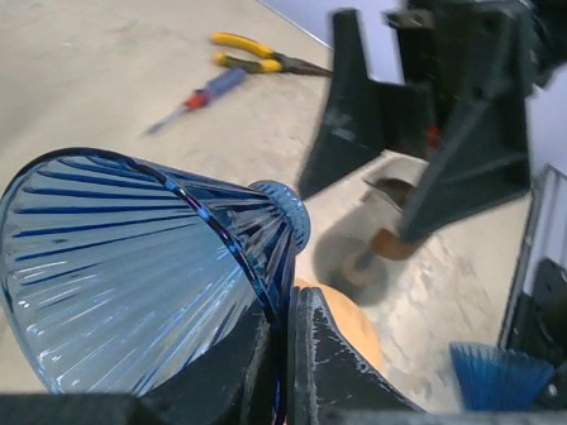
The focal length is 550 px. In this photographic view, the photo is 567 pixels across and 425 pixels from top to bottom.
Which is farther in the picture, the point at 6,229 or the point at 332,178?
the point at 332,178

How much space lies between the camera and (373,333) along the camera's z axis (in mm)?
488

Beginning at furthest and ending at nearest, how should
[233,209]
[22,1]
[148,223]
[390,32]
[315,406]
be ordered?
[390,32], [22,1], [148,223], [233,209], [315,406]

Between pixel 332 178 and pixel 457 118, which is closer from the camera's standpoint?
pixel 457 118

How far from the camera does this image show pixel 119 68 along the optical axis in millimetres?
608

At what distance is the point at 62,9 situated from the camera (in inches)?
24.94

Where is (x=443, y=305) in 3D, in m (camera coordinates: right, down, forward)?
(0.170, 0.098, 0.565)

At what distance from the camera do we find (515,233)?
0.683 meters

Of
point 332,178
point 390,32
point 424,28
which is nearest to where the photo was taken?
point 424,28

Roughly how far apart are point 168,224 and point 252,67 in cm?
54.0

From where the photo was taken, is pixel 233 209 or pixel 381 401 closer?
pixel 381 401

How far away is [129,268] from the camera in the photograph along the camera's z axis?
0.557 feet

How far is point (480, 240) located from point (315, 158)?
1.257ft

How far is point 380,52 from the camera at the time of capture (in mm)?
808

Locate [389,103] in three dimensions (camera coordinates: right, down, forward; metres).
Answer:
(0.070, -0.072, 0.354)

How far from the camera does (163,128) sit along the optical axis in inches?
22.74

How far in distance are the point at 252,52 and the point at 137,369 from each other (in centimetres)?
58.0

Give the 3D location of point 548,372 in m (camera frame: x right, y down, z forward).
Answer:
(0.235, 0.142, 0.465)

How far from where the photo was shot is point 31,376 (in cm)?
39.2

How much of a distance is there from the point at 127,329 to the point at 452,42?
222 millimetres

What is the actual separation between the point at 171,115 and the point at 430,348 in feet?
1.189

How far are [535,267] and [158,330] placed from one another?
0.589m

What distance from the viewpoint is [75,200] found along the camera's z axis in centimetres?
15.3
